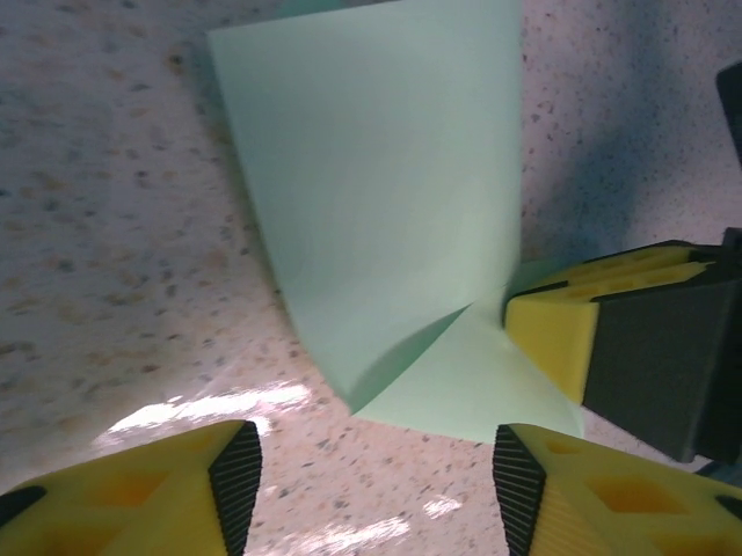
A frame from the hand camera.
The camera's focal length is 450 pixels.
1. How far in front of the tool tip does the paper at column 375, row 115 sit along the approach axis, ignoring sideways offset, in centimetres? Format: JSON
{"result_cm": 6.2}
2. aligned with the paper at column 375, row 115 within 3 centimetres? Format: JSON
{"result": false}
